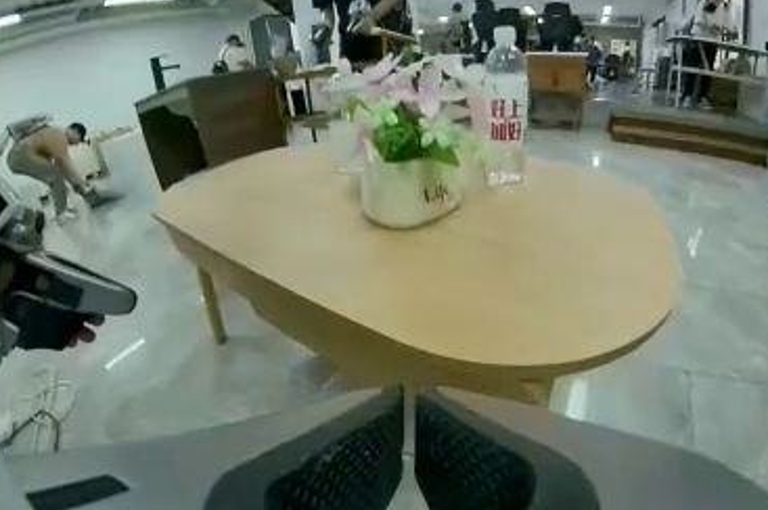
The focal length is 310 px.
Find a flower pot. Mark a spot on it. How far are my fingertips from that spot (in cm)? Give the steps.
Where the fingertips would meet: pixel (394, 384), depth ≈ 10.7 cm
Flower pot: pixel (407, 193), depth ≈ 34.5 cm
Ahead = object depth - fingertip depth = 34.5 - 10.7 = 23.8 cm
Right of the fingertips ≈ -0.1 cm
Down from the fingertips ≈ -10.0 cm
Distance = √(ahead² + right² + down²) = √(23.8² + (-0.1)² + (-10.0)²) = 25.8 cm
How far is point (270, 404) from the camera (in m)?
0.64
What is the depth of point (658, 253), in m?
0.27
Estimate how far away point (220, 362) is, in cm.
75.0
